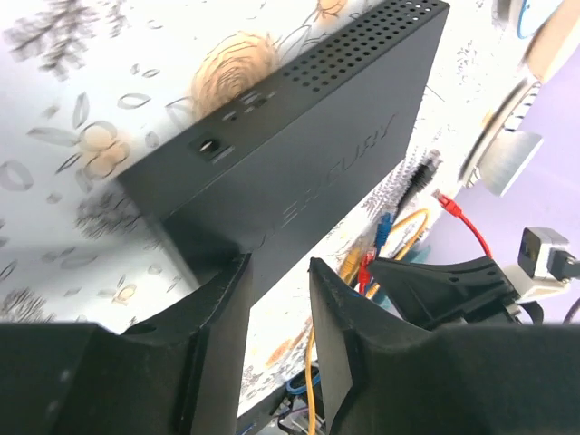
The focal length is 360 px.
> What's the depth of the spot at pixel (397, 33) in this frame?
Around 5.8 in.
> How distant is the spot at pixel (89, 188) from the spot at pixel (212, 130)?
Around 1.7 in.
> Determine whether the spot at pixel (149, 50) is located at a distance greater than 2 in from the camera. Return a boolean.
True
